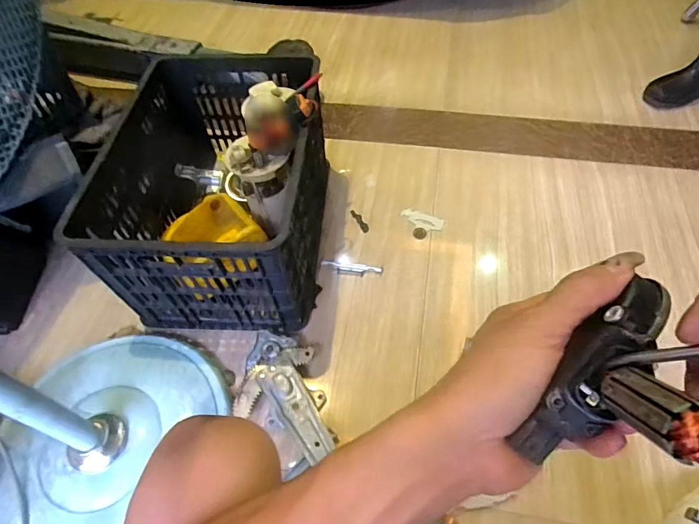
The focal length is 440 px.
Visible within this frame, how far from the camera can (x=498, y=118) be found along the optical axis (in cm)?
105.2

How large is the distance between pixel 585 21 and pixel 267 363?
1.391 metres

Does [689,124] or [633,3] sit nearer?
[689,124]

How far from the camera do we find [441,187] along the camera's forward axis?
1005mm

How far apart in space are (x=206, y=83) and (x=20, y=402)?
0.672 metres

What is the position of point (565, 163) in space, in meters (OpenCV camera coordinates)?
(0.514, -0.234, 1.027)

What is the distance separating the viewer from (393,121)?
112.3 cm

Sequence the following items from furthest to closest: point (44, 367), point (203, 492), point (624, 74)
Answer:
point (624, 74), point (44, 367), point (203, 492)

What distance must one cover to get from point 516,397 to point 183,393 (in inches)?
25.99

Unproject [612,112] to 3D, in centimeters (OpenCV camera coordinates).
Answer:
(67.4, -38.5, 110.6)

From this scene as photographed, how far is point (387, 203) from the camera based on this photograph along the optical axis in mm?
979

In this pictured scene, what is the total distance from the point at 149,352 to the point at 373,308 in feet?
1.363

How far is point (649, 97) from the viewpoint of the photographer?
109.0cm

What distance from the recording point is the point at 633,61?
1.209 metres

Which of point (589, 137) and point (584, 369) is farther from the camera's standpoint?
point (589, 137)

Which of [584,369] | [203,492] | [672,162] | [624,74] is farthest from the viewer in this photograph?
[624,74]

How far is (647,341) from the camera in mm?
202

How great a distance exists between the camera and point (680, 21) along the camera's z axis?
51.25 inches

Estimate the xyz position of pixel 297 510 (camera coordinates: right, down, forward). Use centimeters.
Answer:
(-2.6, 12.5, 21.9)

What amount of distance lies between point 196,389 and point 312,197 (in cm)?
40.3

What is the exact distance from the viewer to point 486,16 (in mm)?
1381

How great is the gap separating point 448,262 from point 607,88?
2.349ft

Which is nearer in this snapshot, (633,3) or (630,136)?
(630,136)
